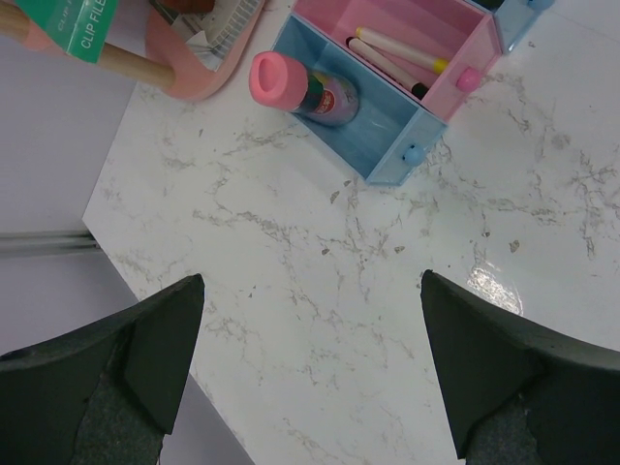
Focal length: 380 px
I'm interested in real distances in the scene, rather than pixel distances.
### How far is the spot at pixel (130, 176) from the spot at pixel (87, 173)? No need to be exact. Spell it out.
Nine centimetres.

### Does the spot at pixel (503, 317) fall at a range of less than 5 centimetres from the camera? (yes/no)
No.

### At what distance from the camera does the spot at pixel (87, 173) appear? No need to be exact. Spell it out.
Sixty-four centimetres.

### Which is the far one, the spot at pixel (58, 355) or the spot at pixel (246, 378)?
The spot at pixel (246, 378).

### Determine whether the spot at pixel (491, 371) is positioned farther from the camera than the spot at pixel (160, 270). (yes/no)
No.

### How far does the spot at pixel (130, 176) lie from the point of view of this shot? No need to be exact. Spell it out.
Sixty-one centimetres.

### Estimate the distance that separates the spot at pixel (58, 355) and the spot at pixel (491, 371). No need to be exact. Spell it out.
Nine centimetres.

